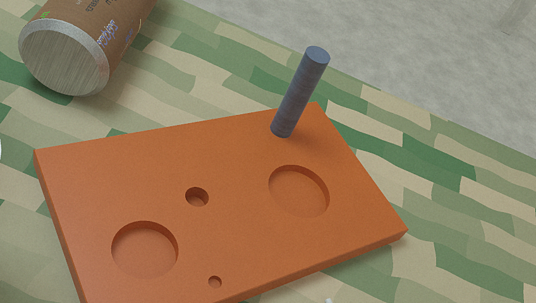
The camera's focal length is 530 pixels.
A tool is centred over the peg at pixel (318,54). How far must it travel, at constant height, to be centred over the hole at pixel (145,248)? Around 5 in
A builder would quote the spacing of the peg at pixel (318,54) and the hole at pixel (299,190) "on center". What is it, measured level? Around 2 in
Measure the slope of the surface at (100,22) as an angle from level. Around 30 deg
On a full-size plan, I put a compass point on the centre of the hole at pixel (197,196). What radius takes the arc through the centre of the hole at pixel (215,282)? Around 2 in
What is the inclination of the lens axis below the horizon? Around 45 deg
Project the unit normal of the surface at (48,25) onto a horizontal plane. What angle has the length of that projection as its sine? Around 48 deg
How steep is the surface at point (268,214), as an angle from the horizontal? Around 0 deg
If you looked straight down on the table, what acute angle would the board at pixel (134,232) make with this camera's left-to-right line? Around 29 deg
